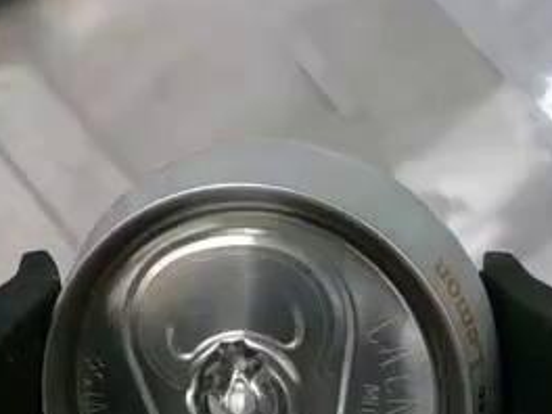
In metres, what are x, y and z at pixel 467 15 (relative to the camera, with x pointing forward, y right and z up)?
(0.292, 0.081, 0.081)

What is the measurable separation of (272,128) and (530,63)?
0.11 m

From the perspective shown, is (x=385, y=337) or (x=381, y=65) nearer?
(x=385, y=337)

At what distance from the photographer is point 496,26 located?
0.954 feet

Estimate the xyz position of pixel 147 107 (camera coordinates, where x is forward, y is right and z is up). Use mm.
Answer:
(306, -59, 46)

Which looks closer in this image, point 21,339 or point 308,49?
point 21,339

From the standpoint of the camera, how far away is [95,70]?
1.007ft

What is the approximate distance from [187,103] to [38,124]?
7.3 cm

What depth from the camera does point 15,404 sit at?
0.08 meters

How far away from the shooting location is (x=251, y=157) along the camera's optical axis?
0.09 meters

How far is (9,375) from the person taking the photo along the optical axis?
0.252 feet

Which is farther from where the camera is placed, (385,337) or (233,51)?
(233,51)

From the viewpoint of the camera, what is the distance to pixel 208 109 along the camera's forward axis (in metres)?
0.30

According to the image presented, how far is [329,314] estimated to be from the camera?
88 mm

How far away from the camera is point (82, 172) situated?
31.0cm

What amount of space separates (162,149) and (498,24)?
155mm

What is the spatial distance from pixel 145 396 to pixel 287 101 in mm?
222

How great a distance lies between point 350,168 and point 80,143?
0.784ft

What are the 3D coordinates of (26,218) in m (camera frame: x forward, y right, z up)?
(0.314, -0.119, -0.005)

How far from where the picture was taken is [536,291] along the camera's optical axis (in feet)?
0.32
